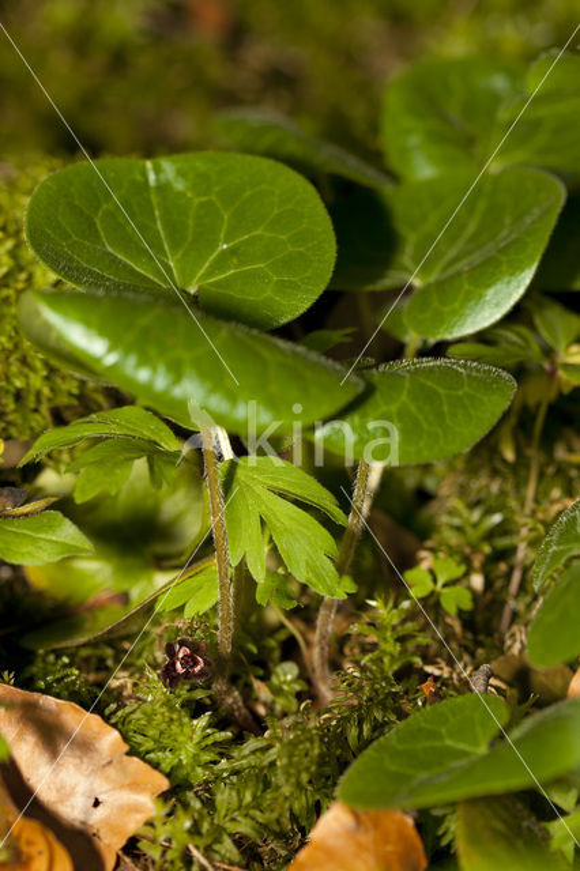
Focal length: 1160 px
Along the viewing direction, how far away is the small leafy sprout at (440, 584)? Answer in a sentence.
The camera is separated from the small leafy sprout at (440, 584) by 27 cm.
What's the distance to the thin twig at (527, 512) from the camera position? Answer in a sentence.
Relative to the camera, the thin twig at (527, 512) sits at a depth of 29 cm.
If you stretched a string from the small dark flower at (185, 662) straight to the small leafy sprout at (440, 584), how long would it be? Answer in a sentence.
The 3D distance between the small dark flower at (185, 662) and the small leafy sprout at (440, 584) comes to 7 cm.
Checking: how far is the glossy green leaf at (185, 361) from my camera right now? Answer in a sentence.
From the viewpoint of this photo, the glossy green leaf at (185, 361) is 19 cm away.
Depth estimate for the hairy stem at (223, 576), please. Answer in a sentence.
The distance from the camera to the hairy stem at (223, 576) comes out to 22 cm.
